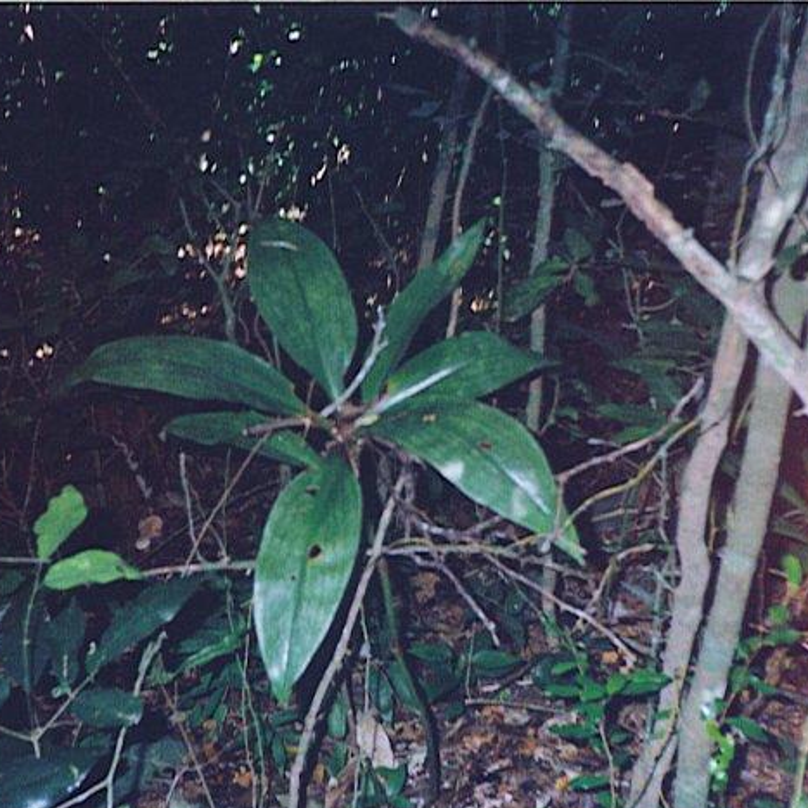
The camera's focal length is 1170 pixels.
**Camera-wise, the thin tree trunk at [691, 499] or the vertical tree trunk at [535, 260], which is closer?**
I'd say the thin tree trunk.

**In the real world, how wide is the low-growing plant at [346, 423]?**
Just about 55 cm.

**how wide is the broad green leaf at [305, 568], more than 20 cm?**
no

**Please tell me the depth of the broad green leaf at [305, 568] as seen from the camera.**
I'd estimate 116 cm.

